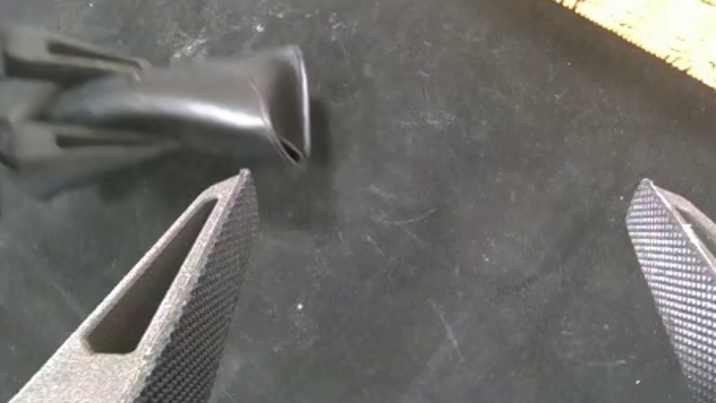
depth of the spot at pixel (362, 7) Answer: Approx. 31.9 cm.
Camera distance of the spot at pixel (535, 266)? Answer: Approx. 25.9 cm.
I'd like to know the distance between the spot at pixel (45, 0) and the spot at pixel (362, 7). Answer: Approx. 23.9 cm.
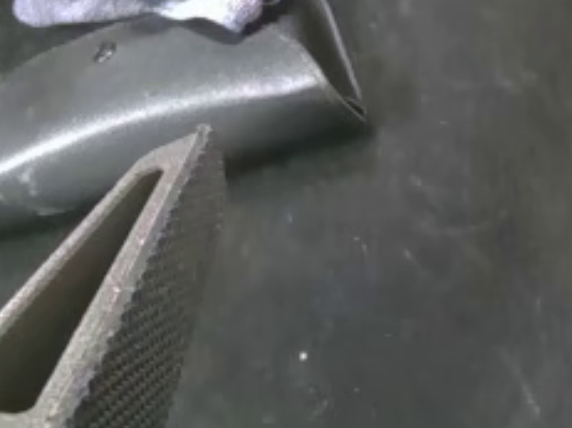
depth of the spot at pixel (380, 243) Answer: Approx. 30.5 cm.
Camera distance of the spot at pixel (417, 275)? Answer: Approx. 29.7 cm.
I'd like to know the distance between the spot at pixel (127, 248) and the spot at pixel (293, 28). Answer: Approx. 21.6 cm.
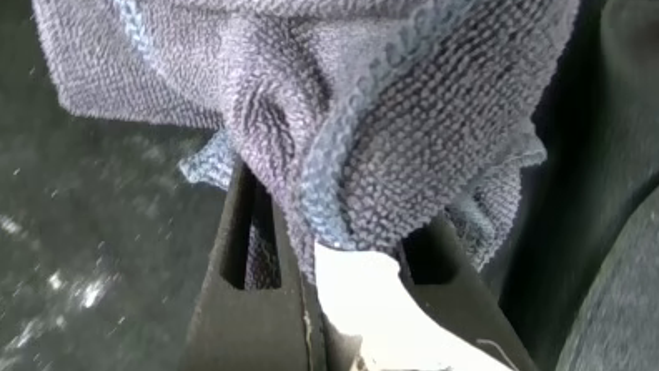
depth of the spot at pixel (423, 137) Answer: Approx. 7.2 cm.
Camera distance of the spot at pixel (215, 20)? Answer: Approx. 8.2 cm.
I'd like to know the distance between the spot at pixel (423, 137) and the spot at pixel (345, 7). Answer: Approx. 2.0 cm.
